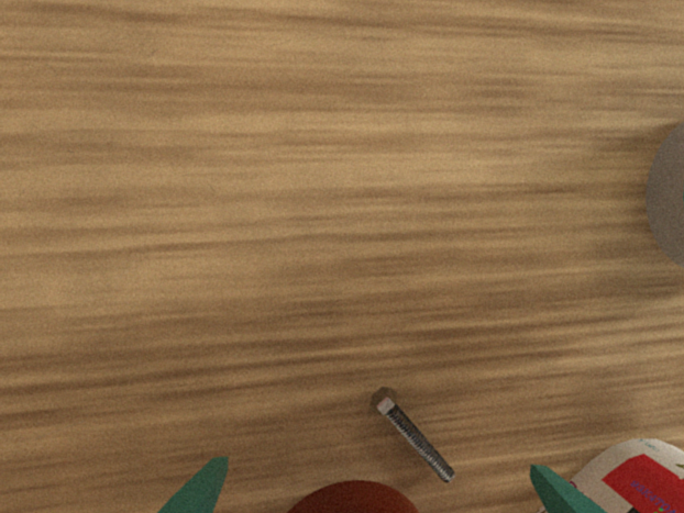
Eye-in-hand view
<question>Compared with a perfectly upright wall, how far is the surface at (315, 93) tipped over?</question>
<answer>90°.</answer>
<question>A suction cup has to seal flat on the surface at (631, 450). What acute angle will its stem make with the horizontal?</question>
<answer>0°.</answer>
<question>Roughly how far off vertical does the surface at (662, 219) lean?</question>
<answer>0°.</answer>
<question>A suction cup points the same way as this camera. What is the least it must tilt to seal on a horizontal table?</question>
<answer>9°.</answer>
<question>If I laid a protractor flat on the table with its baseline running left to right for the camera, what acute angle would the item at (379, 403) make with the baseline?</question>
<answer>51°.</answer>
